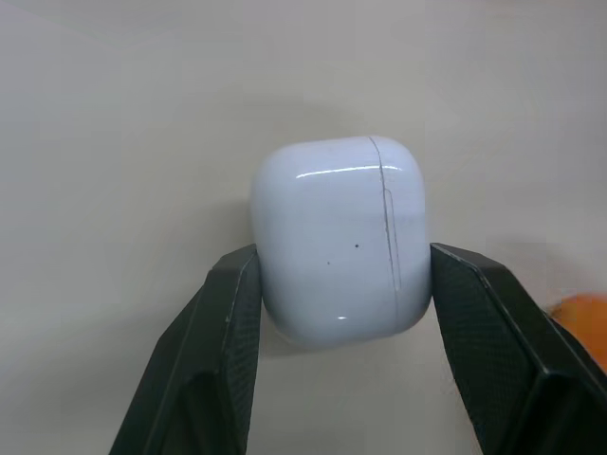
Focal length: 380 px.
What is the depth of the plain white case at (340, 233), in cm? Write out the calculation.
Real size ≈ 5.1 cm
Endpoints: (331, 140), (351, 342)
Size in pixels = √((351 - 331)² + (342 - 140)²) = 203 px
Distance from the camera = focal length × real size / size in pixels = 380 × 5.1 / 203 = 9.5 cm
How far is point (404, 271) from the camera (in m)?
0.090
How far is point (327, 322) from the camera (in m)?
0.088
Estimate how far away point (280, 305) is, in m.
0.089
